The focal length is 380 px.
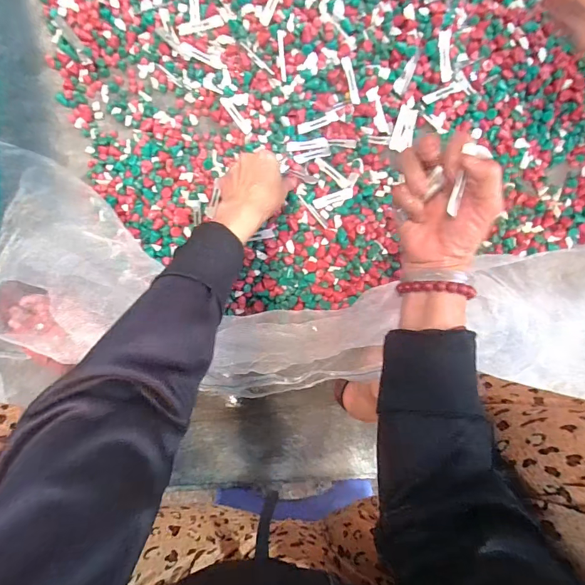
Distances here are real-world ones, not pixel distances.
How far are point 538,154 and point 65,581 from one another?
0.658m

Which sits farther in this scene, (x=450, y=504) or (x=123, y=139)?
(x=123, y=139)

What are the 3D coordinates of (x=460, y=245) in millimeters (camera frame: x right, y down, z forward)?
(143, -40, 323)

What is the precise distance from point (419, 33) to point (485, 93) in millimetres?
122

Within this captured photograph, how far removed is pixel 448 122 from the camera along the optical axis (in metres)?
0.528

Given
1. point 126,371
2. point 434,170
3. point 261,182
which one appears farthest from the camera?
point 261,182

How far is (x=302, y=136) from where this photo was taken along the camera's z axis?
51.0cm

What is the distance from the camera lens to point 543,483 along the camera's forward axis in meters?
0.246

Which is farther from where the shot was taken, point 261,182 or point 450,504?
point 261,182

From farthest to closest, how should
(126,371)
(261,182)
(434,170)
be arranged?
(261,182), (434,170), (126,371)

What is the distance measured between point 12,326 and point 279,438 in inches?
14.47

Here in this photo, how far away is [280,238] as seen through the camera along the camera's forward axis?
48.8 cm

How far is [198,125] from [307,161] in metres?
0.157

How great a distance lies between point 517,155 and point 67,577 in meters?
0.638

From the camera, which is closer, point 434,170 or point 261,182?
point 434,170

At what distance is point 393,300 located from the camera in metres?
0.398

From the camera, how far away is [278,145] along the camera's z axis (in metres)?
0.504

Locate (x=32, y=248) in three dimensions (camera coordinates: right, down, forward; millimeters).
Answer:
(-268, -46, 390)

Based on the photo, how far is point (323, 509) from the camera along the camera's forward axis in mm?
492

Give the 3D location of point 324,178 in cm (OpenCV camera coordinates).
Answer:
(4.3, -15.4, 51.2)

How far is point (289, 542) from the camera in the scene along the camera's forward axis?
373 mm

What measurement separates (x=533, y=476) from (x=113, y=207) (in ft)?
1.761

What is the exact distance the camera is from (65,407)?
214 millimetres
